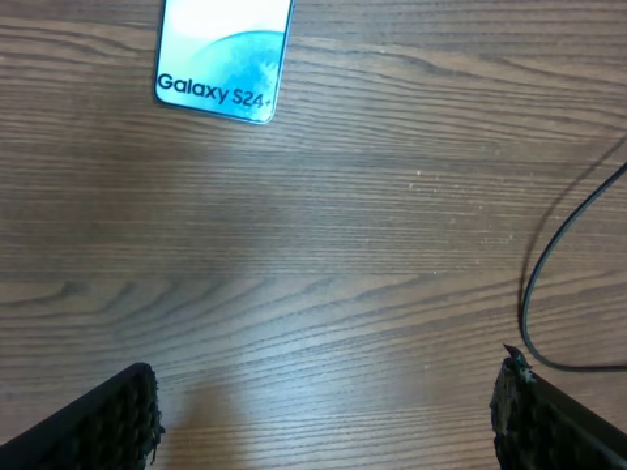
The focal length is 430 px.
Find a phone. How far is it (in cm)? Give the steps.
Pixel: (224, 37)
Endpoints: (158, 41), (283, 63)
Apparent span = sqrt((283 - 158)**2 + (63 - 41)**2) = 127 px
Physical span ~ 7.5 cm
Depth = focal length * physical span / apparent span = 430 * 7.5 / 127 = 25.4 cm
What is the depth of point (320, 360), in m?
0.336
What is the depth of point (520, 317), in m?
0.362
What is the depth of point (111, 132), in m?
0.266
